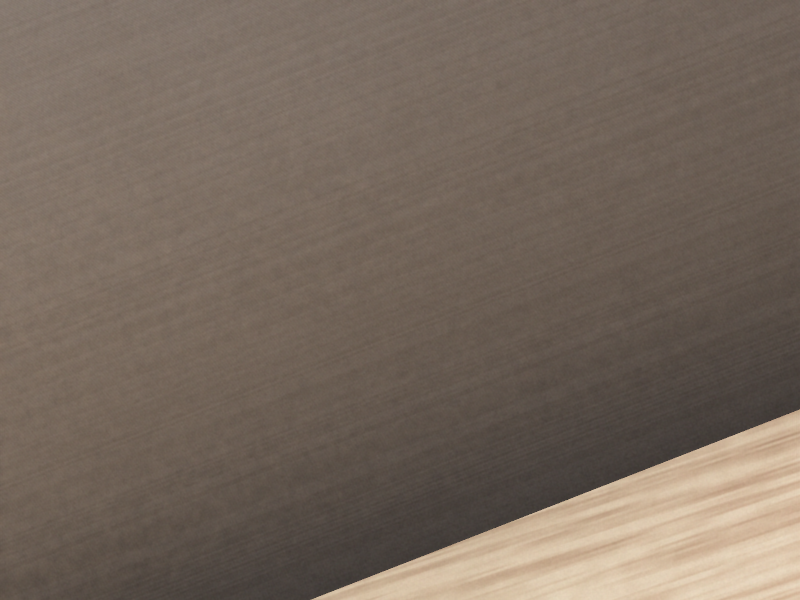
Looking at this photo, what's the depth of pixel (633, 339) (inches)?
Answer: 23.4in
What is the distance between the camera and pixel (289, 305) (inches)?
Answer: 22.1in
How far is pixel (511, 56) from me, looking through this camera (inches)?
Answer: 21.2in
Distance between pixel (125, 338) and pixel (633, 339) please
(in inches)
Answer: 5.0in
Please tell me the depth of pixel (420, 389) as seen from the camera. (in inches)
Answer: 23.0in
